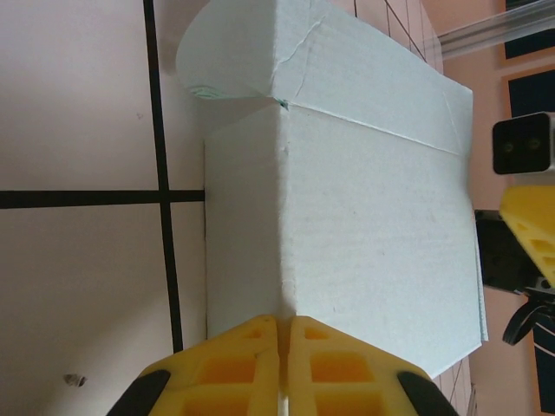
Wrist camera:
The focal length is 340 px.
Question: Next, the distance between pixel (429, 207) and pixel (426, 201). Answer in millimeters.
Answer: around 4 mm

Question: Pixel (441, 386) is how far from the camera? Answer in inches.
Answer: around 17.5 in

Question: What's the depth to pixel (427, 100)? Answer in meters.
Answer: around 0.163 m

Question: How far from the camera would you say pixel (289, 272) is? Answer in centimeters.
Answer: around 9.8 cm

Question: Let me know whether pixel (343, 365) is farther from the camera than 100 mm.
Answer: no

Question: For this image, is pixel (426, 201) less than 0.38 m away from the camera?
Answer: yes

